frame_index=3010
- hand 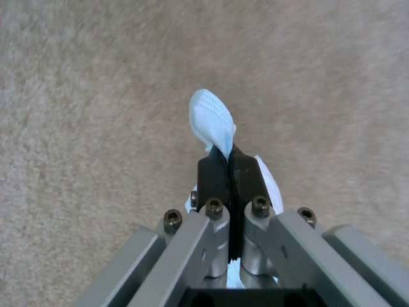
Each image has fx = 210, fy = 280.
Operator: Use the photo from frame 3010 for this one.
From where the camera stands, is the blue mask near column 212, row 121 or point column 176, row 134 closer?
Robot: blue mask near column 212, row 121
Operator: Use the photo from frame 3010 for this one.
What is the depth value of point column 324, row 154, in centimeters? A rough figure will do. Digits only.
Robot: 19
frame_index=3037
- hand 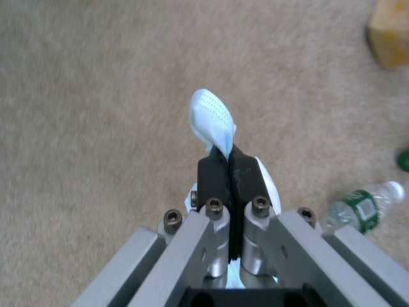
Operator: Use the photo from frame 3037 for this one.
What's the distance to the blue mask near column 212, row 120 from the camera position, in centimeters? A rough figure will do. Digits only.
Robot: 12
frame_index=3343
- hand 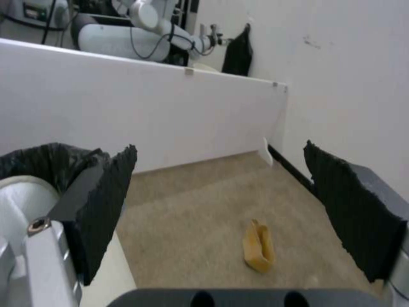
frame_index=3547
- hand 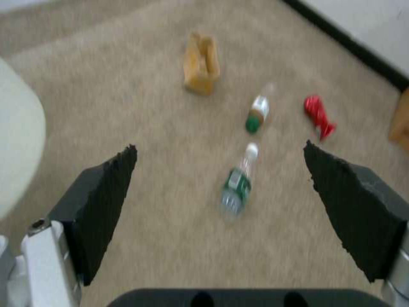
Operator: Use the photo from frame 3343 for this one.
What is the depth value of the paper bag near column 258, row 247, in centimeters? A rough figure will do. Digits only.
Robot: 84
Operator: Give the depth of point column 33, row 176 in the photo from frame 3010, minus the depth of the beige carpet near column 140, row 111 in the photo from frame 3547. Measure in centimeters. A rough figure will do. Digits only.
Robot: -42
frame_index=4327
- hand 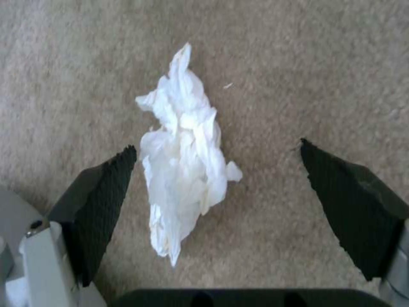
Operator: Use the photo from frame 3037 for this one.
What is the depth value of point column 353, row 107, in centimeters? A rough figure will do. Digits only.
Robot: 42
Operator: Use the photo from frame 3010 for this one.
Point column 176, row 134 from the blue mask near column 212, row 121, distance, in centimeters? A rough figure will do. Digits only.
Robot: 6
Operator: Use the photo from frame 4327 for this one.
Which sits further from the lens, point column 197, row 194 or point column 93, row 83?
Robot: point column 93, row 83
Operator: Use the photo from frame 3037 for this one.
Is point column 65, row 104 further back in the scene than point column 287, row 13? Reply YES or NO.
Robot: NO.
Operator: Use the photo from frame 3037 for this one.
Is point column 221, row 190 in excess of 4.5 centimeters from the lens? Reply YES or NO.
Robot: YES.
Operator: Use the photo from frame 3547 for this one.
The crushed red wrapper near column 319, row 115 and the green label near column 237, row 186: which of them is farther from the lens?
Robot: crushed red wrapper
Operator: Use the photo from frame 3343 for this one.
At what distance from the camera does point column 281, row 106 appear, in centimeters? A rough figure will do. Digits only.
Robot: 152
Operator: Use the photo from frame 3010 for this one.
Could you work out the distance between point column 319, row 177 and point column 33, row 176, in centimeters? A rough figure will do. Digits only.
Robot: 25
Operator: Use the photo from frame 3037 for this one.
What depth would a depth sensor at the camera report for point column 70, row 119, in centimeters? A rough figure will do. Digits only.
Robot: 28
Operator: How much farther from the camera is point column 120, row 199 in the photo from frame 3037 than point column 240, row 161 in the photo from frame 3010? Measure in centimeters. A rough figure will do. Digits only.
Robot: 17
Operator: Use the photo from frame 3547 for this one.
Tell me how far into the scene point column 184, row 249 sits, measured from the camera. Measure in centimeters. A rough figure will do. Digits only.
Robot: 45
